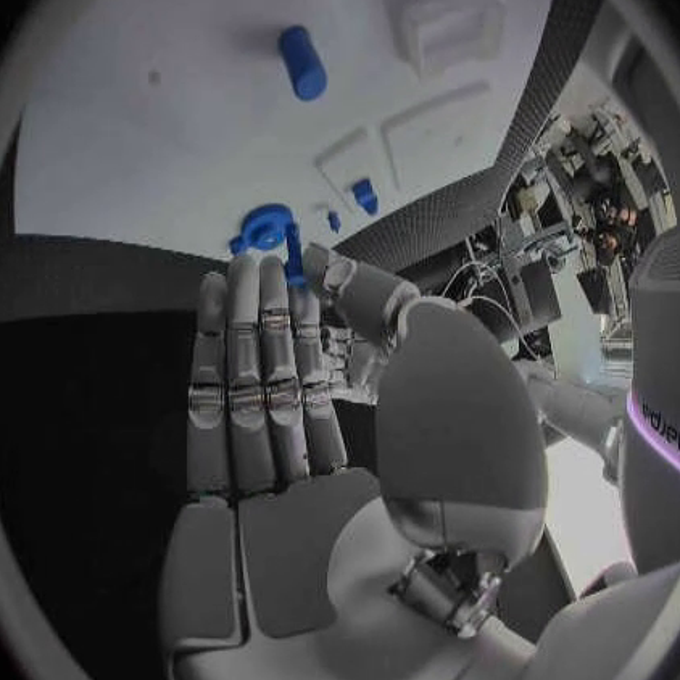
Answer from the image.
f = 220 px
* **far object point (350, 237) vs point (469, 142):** point (350, 237)
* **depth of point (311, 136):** 145 millimetres
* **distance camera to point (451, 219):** 424 millimetres
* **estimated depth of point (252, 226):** 208 millimetres
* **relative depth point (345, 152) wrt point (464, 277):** -1098 millimetres
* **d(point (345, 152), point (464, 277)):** 1387 millimetres
